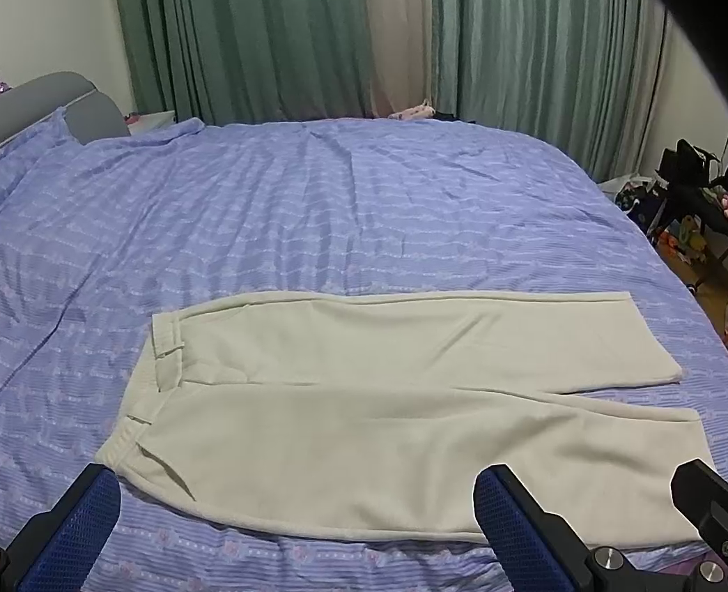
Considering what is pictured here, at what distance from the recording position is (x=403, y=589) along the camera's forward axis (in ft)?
1.31

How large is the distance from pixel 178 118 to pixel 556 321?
2334mm

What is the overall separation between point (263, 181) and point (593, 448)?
3.158 ft

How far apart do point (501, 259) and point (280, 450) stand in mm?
585

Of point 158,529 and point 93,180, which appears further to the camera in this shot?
point 93,180

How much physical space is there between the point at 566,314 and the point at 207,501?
0.67 meters

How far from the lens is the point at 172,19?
1832 millimetres

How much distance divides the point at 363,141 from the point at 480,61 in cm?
128.1

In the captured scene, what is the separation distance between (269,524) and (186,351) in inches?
11.93

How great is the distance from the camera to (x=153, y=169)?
3.697 ft

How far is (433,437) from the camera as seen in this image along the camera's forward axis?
52.5 cm

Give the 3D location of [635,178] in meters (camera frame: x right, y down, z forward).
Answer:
(1.750, -0.787, 2.273)

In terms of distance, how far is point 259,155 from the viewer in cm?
126.2

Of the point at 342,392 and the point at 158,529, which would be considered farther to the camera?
the point at 342,392

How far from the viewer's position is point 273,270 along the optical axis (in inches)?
30.71

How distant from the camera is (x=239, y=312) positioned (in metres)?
0.68

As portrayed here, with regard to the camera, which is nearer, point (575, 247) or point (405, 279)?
point (405, 279)

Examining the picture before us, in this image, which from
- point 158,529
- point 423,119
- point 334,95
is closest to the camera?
point 158,529

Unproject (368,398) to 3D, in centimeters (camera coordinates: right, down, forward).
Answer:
(0.8, 13.5, 55.8)

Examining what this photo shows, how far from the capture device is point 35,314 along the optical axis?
0.66 m

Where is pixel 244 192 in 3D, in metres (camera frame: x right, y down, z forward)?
(-0.294, -0.269, 1.040)

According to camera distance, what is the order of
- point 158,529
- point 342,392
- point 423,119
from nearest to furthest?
point 158,529 < point 342,392 < point 423,119

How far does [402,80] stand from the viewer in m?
2.20
